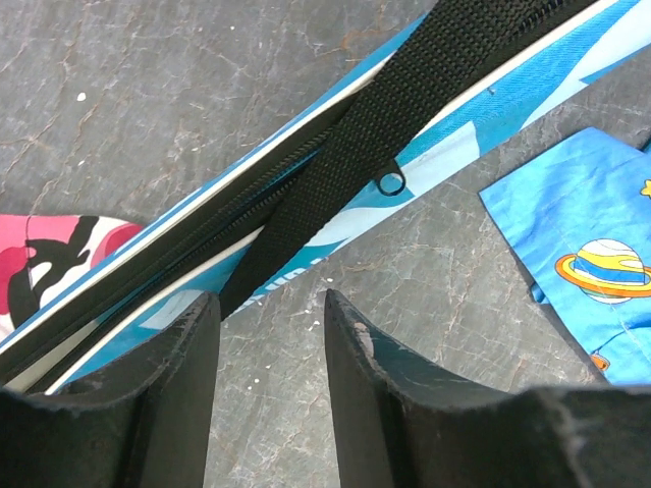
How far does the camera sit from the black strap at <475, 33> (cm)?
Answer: Depth: 10.8 centimeters.
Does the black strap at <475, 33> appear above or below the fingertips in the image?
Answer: In the image, the black strap at <475, 33> is above the fingertips.
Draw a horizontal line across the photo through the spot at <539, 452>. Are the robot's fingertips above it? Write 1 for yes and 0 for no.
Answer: 1.
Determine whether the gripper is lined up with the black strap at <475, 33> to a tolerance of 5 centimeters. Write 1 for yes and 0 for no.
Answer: 0
